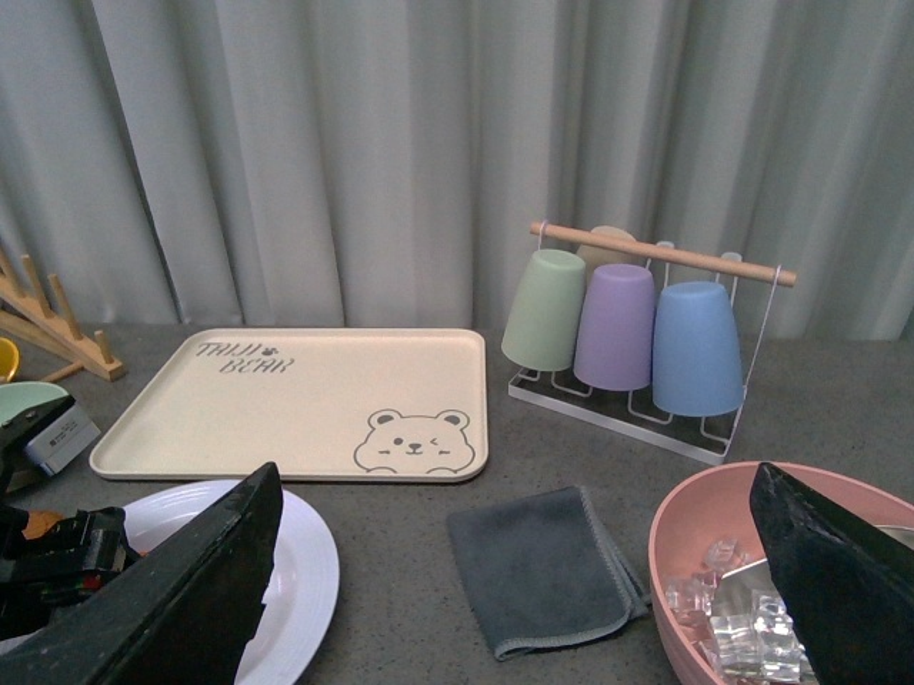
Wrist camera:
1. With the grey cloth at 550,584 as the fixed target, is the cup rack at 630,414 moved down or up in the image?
Down
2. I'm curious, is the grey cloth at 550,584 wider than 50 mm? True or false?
True
